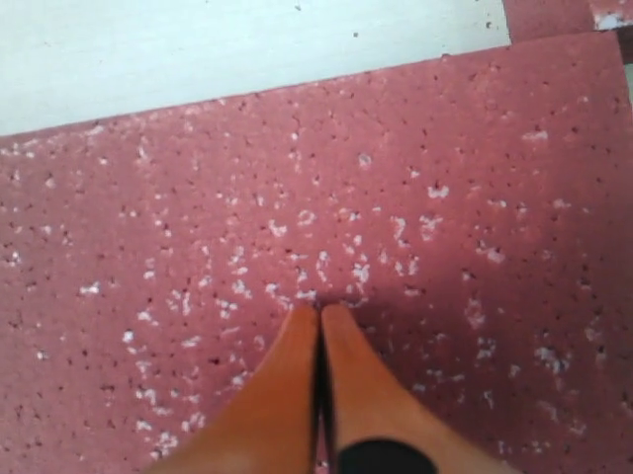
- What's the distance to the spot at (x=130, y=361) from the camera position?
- 126 mm.
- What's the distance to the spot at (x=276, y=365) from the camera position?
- 87 mm.
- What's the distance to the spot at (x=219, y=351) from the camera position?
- 125 mm.
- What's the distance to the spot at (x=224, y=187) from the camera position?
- 124 mm.
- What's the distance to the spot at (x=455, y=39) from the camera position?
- 173 mm.
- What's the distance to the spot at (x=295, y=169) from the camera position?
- 124 mm.
